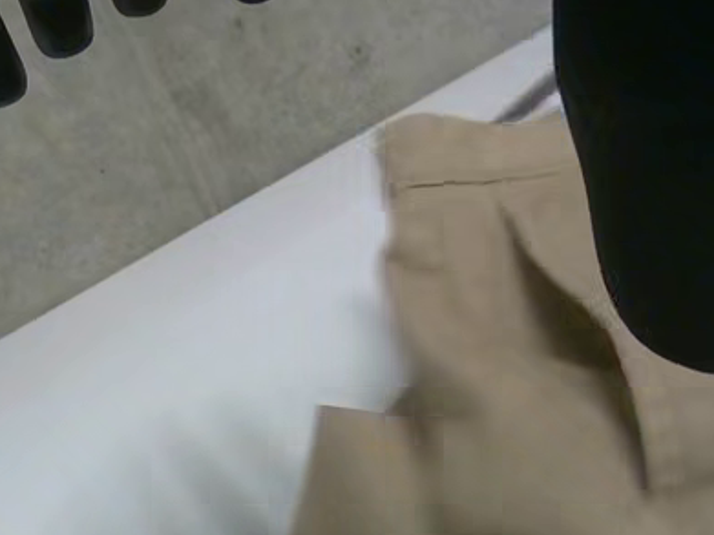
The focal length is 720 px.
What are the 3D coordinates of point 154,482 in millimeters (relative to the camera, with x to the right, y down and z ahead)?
(-90, 96, 313)

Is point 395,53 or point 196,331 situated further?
point 395,53

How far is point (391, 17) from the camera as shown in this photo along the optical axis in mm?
750

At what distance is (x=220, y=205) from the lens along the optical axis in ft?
2.243

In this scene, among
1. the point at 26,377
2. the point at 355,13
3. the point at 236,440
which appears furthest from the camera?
the point at 355,13

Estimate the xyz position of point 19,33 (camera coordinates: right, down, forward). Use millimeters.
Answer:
(-279, -194, 559)

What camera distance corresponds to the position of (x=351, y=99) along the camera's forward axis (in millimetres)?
742

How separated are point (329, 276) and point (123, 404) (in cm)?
14.4

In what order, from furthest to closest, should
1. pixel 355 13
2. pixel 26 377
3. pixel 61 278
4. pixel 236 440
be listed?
pixel 355 13, pixel 61 278, pixel 26 377, pixel 236 440

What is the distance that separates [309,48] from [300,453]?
0.502 meters

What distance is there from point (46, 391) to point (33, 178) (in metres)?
0.223

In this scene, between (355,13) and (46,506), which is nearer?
(46,506)

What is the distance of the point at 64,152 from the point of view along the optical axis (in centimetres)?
59.7

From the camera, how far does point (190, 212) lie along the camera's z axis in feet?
2.197

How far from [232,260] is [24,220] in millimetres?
201

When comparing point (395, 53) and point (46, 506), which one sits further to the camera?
point (395, 53)

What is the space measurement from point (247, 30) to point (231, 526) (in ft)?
1.684

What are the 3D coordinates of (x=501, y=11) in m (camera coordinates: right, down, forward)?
(0.161, -0.290, 0.825)

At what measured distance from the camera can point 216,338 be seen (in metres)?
0.425

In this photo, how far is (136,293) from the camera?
56.3 centimetres

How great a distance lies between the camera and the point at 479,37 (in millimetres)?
816

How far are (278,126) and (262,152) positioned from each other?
0.030m

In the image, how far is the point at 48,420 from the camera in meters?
0.408
